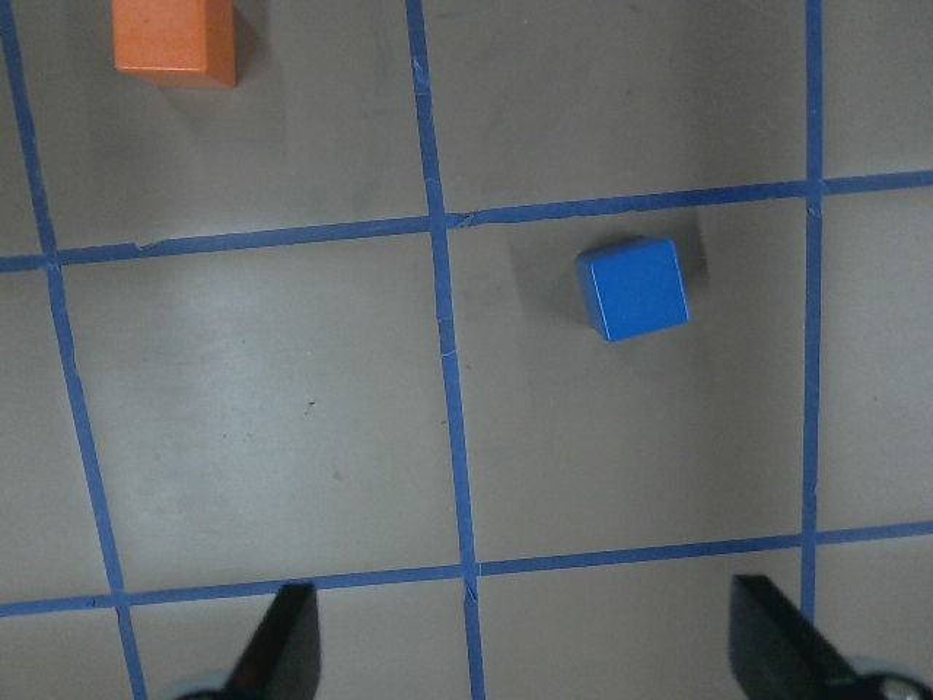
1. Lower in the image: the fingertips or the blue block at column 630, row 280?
the fingertips
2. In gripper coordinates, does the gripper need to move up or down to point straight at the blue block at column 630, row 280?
up
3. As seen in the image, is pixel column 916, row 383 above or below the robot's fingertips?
above
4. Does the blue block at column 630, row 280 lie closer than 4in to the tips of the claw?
no
